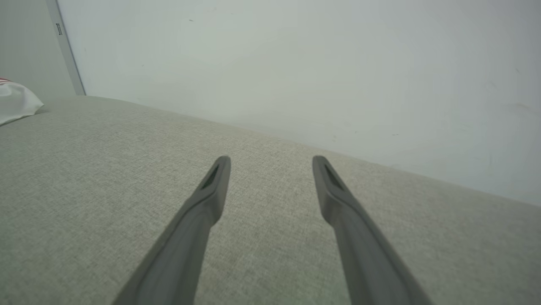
In this image, the depth of the small label at (59, 28) is roughly 69.1 cm.
The distance from the small label at (59, 28) to the wall strip at (70, 59) is 10.7 cm.
From the camera, pixel (335, 271) is more distant than pixel (192, 223) by 4.4 cm.
The camera is separated from the wall strip at (70, 59) by 75.0 cm.
Between pixel (195, 172) and pixel (113, 197), the one more in the foreground is pixel (113, 197).
Taking depth into account, pixel (241, 170) and pixel (335, 271) are 12.1 cm apart.
Of pixel (241, 170) and pixel (438, 110), the lower depth value goes to pixel (241, 170).
Relative to the camera, pixel (143, 244) sits at a depth of 12.4 cm.
